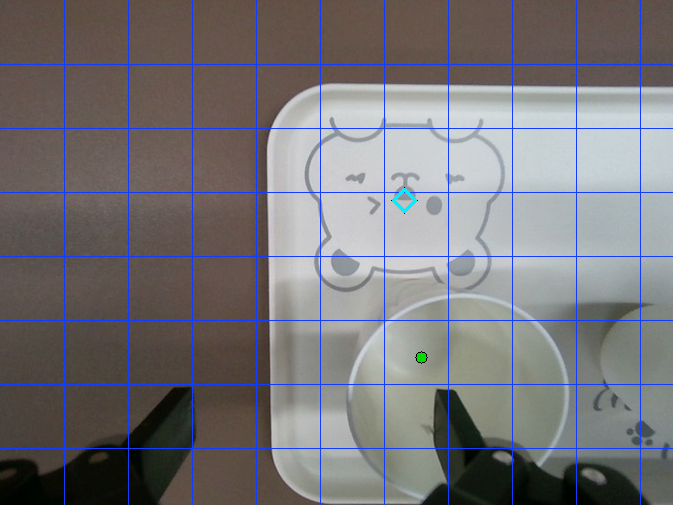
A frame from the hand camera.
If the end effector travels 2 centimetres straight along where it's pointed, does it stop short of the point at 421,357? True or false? True.
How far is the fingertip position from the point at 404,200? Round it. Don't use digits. Eleven centimetres.
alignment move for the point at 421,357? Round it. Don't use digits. Right by five centimetres and up by zero centimetres.
